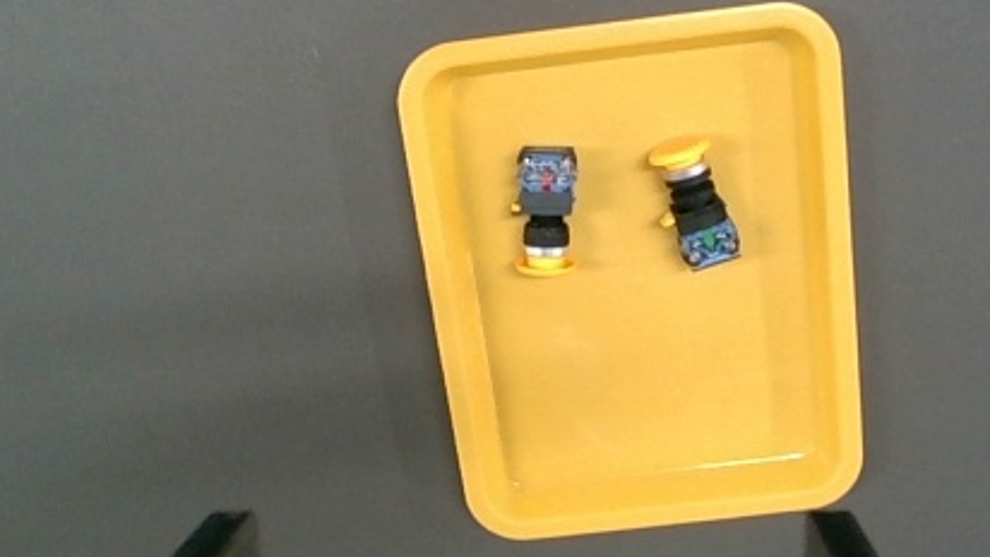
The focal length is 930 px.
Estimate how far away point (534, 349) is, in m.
0.623
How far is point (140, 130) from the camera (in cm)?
59.6
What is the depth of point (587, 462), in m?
0.641
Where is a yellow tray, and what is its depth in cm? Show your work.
Pixel: (630, 392)
Opposite edges: (612, 22), (672, 521)
Size in pixels = sqrt((672 - 612)^2 + (521 - 22)^2) = 503 px
Actual size: about 33.1 cm
Depth = focal length * actual size / size in pixels = 930 * 33.1 / 503 = 61.2 cm
